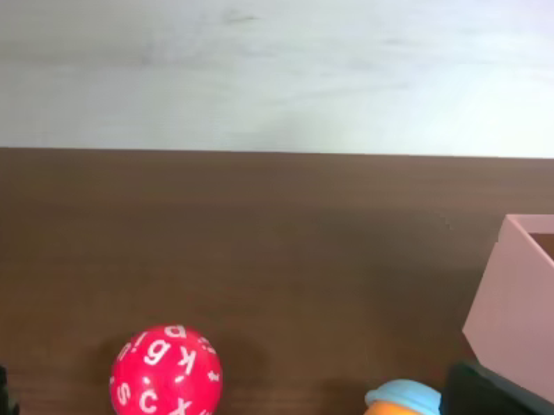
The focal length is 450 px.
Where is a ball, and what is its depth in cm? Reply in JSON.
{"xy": [167, 369], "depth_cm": 23.0}
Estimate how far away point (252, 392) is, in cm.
28.9
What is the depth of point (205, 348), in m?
0.249
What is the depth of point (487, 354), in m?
0.298
